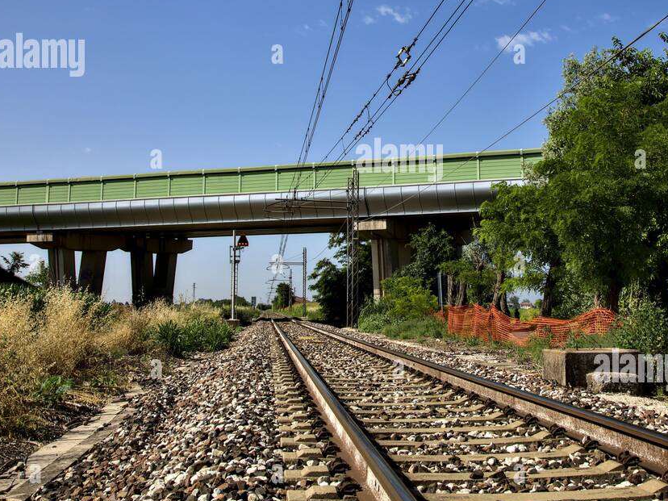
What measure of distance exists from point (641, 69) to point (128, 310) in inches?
867

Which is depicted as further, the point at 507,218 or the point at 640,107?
the point at 507,218

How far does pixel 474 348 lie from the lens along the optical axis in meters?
21.6

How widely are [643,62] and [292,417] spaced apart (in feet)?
67.7

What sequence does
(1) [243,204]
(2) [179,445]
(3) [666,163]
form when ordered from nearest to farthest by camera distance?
(2) [179,445] < (3) [666,163] < (1) [243,204]

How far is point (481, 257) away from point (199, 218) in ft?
71.1

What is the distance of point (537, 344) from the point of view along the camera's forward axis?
57.2 ft

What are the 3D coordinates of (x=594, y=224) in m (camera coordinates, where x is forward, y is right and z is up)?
(15.40, 6.29, 0.61)

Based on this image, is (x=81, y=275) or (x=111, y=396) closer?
(x=111, y=396)

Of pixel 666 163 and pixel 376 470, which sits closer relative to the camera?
pixel 376 470

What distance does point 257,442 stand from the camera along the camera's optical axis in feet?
23.4

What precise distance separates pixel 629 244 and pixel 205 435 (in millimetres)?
11844

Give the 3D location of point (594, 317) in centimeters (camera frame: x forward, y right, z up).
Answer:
(1708, 689, -178)

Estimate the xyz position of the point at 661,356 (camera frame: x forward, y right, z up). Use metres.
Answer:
(11.45, 5.83, -1.91)

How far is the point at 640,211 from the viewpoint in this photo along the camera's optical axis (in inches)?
606

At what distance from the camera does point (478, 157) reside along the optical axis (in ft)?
129

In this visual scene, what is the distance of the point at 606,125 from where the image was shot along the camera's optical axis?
16.0 metres

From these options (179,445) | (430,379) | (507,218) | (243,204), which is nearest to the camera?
(179,445)

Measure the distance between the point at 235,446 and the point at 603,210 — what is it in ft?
38.3

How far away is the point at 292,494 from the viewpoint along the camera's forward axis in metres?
5.08

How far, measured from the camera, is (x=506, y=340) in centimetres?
2180

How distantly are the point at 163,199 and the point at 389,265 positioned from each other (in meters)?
16.6

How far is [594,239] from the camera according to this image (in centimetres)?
1566
